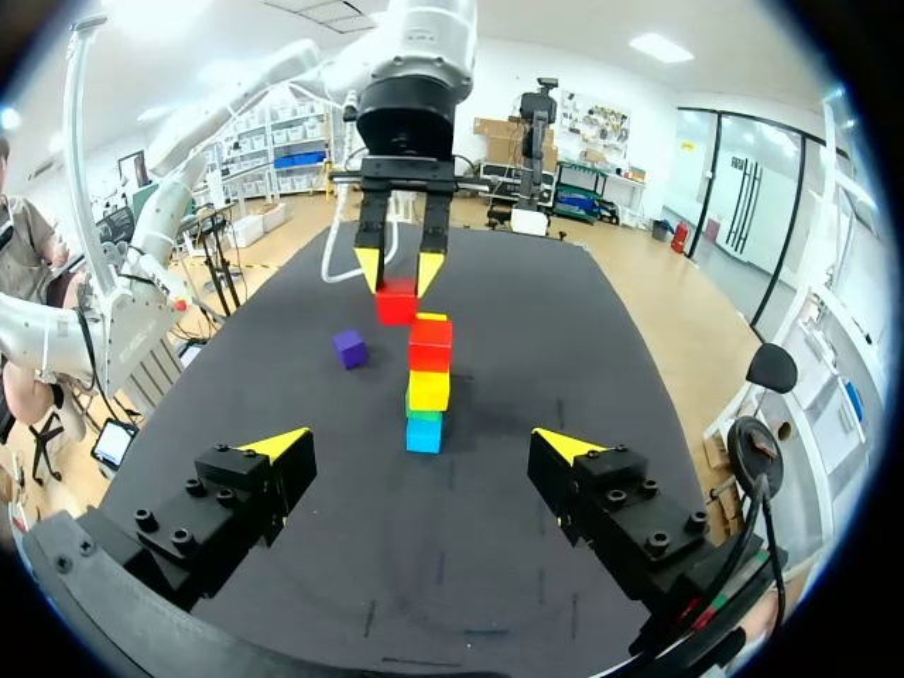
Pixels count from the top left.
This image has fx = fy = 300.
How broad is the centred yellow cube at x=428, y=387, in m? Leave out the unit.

0.031

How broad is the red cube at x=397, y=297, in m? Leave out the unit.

0.031

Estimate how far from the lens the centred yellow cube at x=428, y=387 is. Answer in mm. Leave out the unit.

226

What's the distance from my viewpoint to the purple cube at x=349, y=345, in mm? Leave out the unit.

336

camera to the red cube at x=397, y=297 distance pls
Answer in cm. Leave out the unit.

23.1

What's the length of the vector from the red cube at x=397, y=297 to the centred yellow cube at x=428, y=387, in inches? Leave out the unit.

2.9

